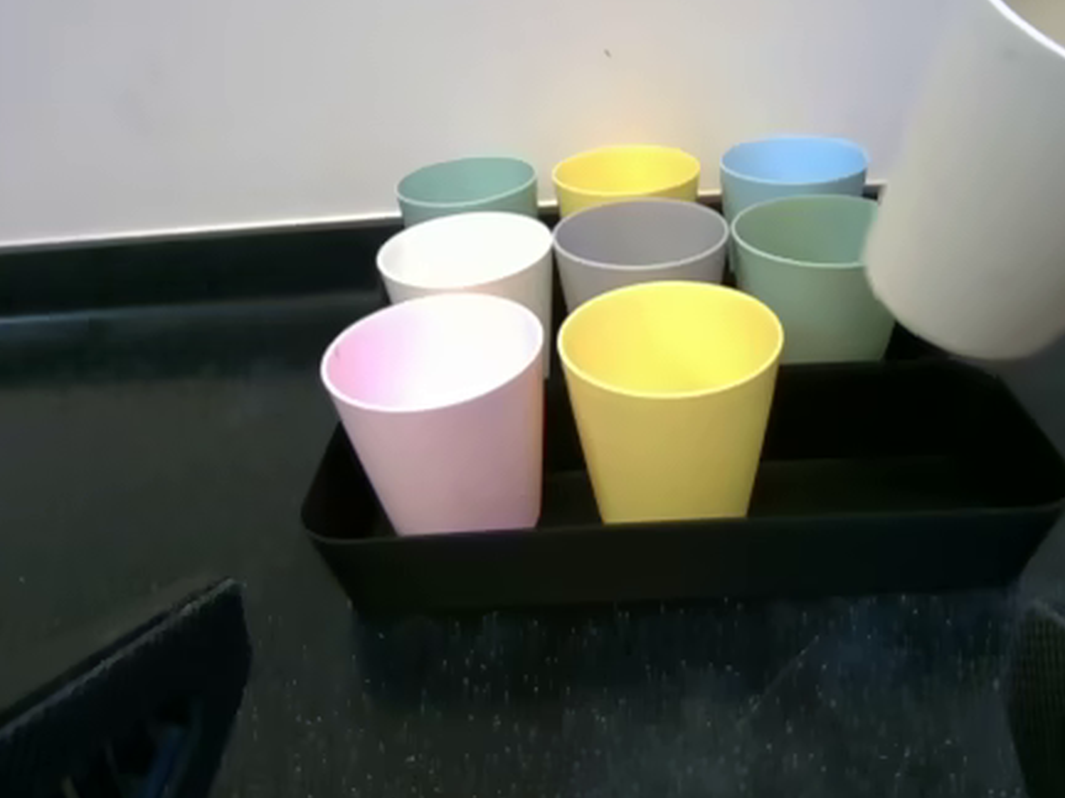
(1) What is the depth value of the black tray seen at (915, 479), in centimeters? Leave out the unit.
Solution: 32.9
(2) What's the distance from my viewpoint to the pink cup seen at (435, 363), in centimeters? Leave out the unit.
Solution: 30.5
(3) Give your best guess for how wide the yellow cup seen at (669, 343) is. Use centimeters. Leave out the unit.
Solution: 6.2
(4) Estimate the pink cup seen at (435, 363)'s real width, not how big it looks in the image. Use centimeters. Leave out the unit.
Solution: 6.4
